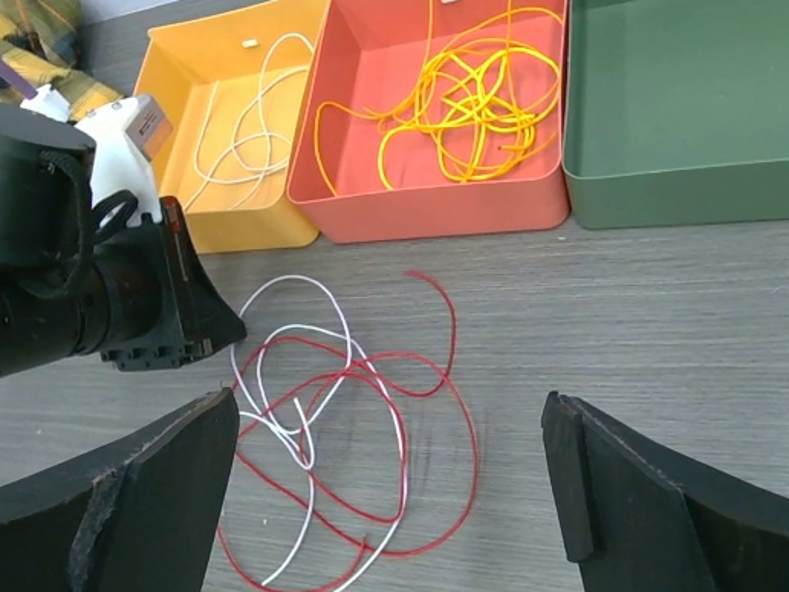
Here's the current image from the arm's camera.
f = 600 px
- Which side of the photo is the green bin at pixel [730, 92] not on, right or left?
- Left.
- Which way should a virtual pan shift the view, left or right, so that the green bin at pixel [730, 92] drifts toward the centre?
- Right.
